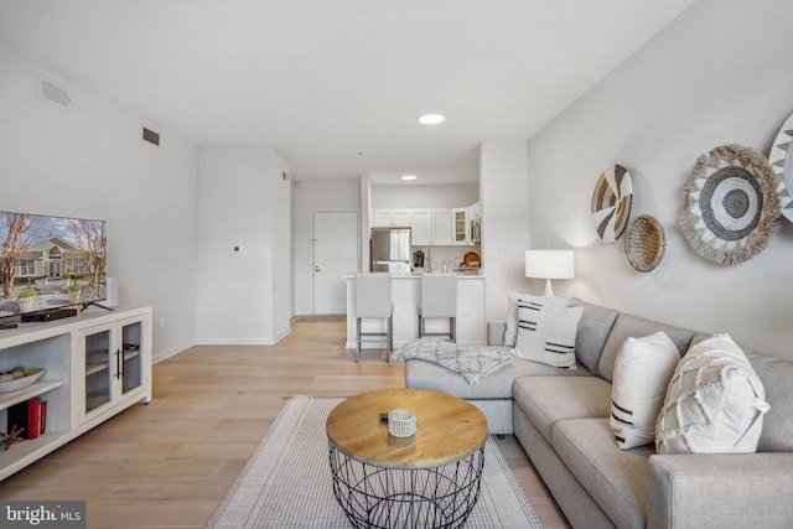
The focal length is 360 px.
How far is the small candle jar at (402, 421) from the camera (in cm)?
133.6
